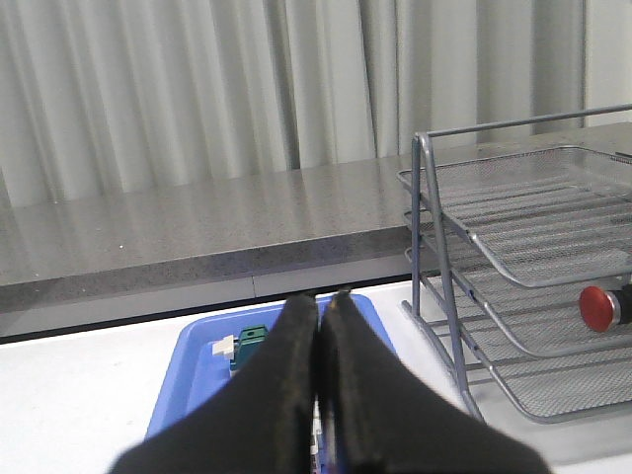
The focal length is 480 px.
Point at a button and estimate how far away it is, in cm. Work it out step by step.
Position in the image: (596, 307)
Endpoints: (605, 290), (607, 330)
Span in the image = √((607 - 605)² + (330 - 290)²) = 40 px
Physical span ≈ 3.2 cm
Distance from the camera = focal length · physical span / span in the image = 480 · 3.2 / 40 = 38.4 cm
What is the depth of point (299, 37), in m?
1.283
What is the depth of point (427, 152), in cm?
47.7
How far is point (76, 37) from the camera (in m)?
1.233
